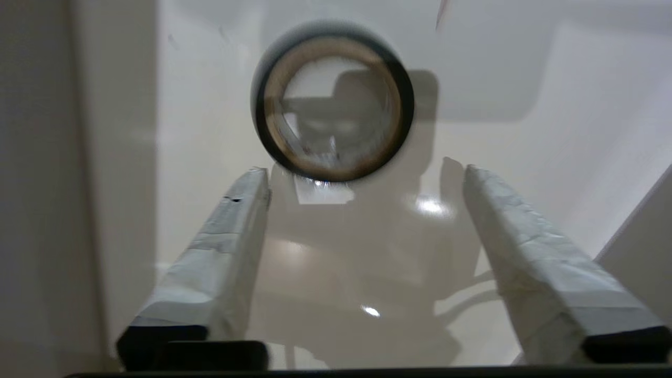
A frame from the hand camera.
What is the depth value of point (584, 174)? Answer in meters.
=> roughly 0.167 meters
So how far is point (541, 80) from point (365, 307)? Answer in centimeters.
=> roughly 15.5 centimeters
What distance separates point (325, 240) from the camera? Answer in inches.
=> roughly 7.5 inches
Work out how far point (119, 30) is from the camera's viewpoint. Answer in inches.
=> roughly 5.4 inches
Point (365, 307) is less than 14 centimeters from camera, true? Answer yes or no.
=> no
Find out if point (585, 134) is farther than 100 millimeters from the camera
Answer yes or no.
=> yes
